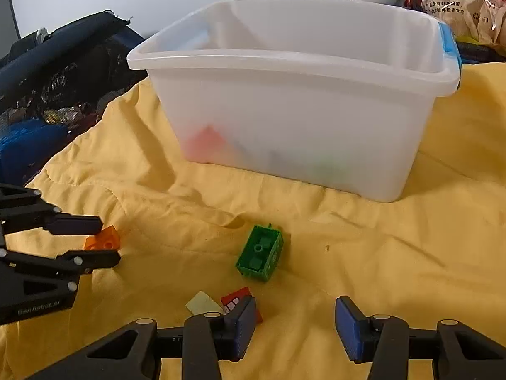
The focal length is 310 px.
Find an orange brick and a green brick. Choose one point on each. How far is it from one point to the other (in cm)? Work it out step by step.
Orange brick: at (103, 240), depth: about 22.9 cm
Green brick: at (260, 253), depth: about 21.7 cm
Gap in the image plane: about 14.1 cm
Depth gap = 22.9 - 21.7 = 1.2 cm
Distance = sqrt(gap in the image plane^2 + depth gap^2) = sqrt(14.1^2 + 1.2^2) = 14.2 cm
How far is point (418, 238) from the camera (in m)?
0.24
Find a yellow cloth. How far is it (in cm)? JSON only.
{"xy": [445, 241], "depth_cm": 23.8}
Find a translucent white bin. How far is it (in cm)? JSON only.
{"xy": [300, 92], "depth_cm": 20.2}
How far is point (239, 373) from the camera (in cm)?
17.8
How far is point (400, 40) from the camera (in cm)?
27.3
